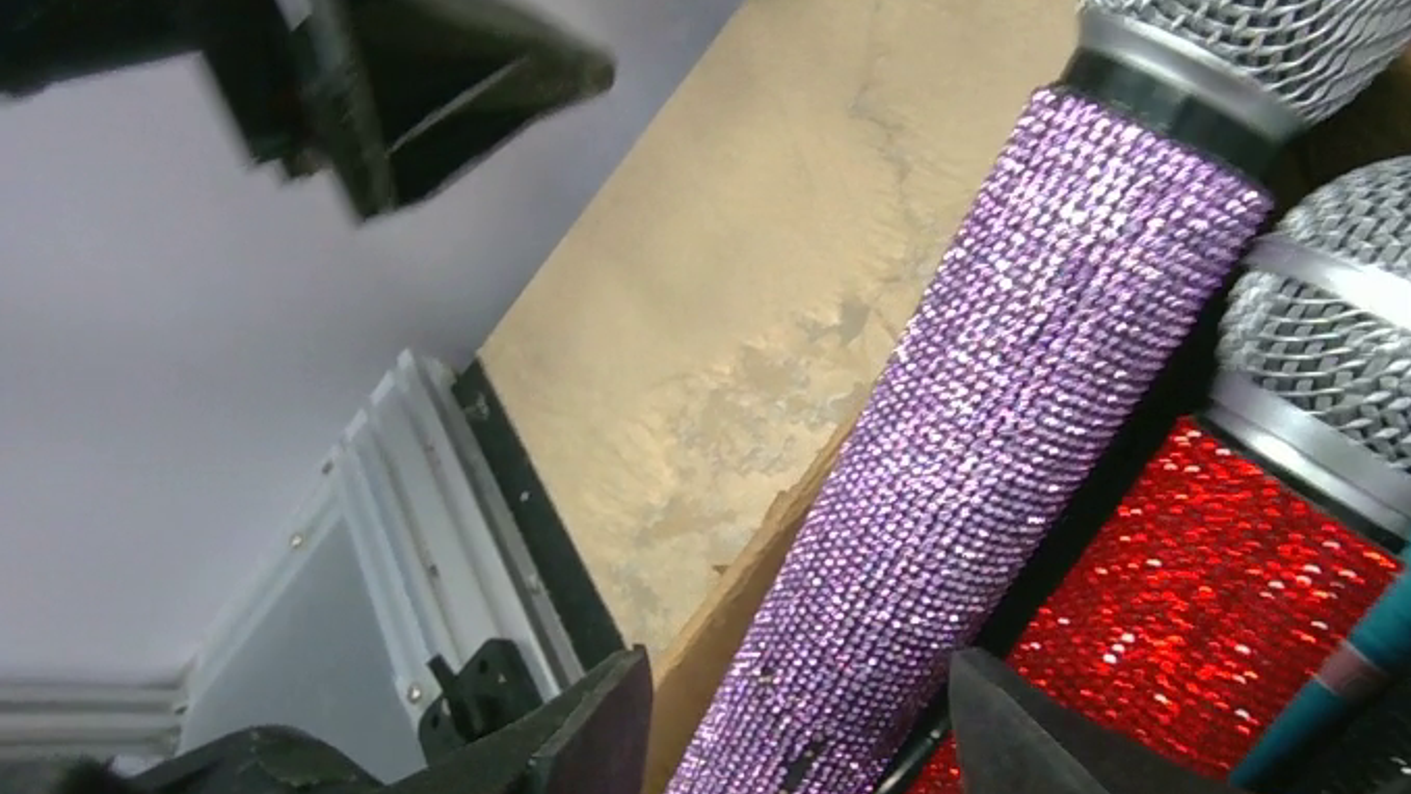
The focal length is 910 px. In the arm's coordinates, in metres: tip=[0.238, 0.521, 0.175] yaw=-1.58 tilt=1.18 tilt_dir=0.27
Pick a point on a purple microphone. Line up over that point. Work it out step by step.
Purple microphone: at (1241, 23)
Spot straight below the gripper: (842, 671)
Error right in the image: about 0.081 m
Error up in the image: about 0.073 m
Image right, in the arm's axes = (cos(yaw), sin(yaw)) = (cos(-1.58), sin(-1.58)) = (-0.009, -1.000)
Image up, in the arm's axes = (-sin(yaw), cos(yaw)) = (1.000, -0.009)
Move = error right * image right + error up * image up = 0.081 * (-0.009, -1.000) + 0.073 * (1.000, -0.009) = (0.072, -0.082) m
Target = tip + move = (0.238, 0.521) + (0.072, -0.082) = (0.310, 0.439) m
Length of the move = sqrt(0.072^2 + (-0.082)^2) = 0.109 m
Lined up already (within 0.02 m)? 0.109 >= 0.02, so no
